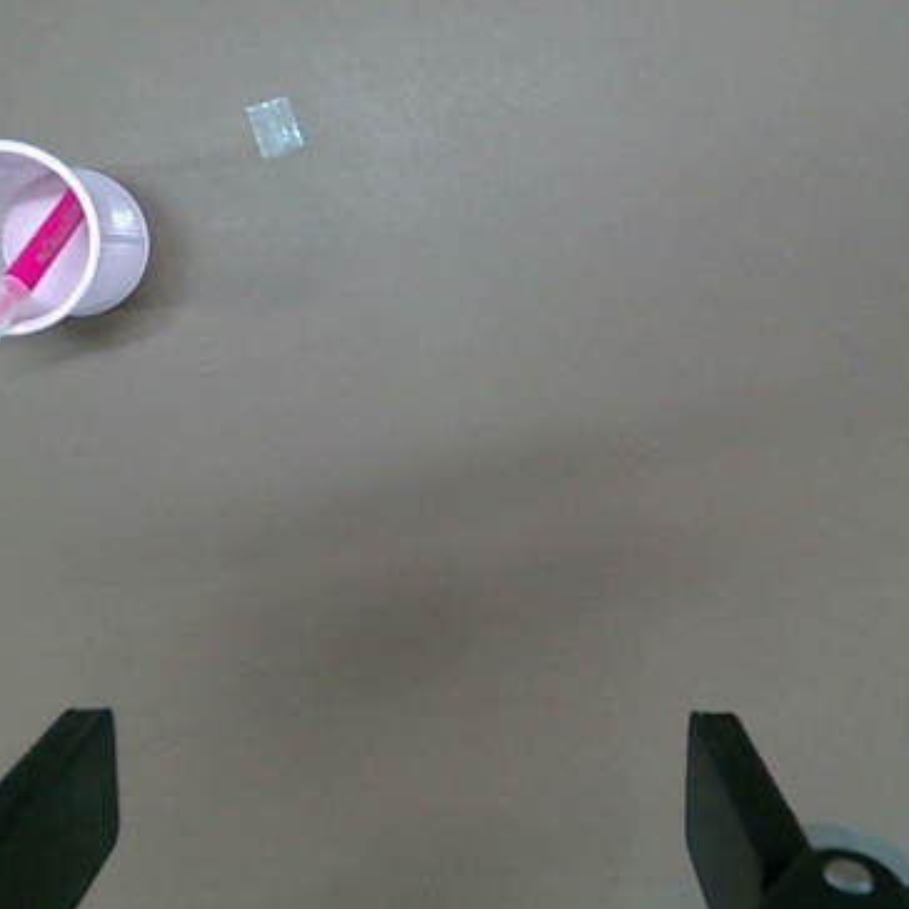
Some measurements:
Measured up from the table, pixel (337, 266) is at 0 millimeters.
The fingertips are 398 millimeters off the table.
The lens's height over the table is 554 millimeters.
